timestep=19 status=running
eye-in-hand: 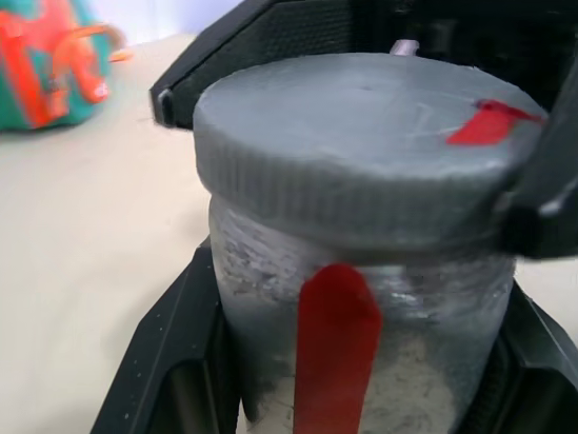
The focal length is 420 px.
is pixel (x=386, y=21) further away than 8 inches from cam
no
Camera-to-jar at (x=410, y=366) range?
2.2 inches, roughly.
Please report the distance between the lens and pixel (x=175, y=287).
It's roughly 2.7 inches from the lens.
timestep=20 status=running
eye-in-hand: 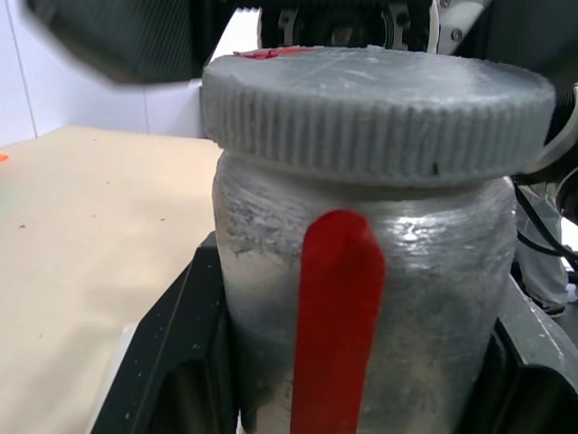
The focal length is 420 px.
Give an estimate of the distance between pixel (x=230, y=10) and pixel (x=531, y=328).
Roughly 4.2 inches in a straight line.
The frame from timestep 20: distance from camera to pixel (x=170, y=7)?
Maybe 3.8 inches.
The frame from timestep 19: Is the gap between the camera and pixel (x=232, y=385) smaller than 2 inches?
no
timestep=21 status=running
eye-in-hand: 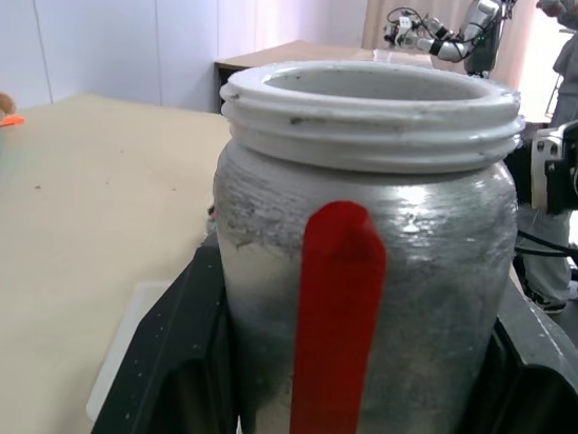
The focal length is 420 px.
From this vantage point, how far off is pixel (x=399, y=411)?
It's roughly 2.4 inches from the lens.
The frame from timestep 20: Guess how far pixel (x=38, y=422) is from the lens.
9.4 inches or so.
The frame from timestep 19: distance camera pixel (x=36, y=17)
I'd estimate 16.1 inches.
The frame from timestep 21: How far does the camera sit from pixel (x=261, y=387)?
About 2.6 inches.
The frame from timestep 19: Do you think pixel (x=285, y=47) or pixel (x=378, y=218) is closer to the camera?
Pixel (x=378, y=218), by the look of it.
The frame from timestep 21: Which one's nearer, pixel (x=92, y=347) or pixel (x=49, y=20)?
Pixel (x=92, y=347) is closest.
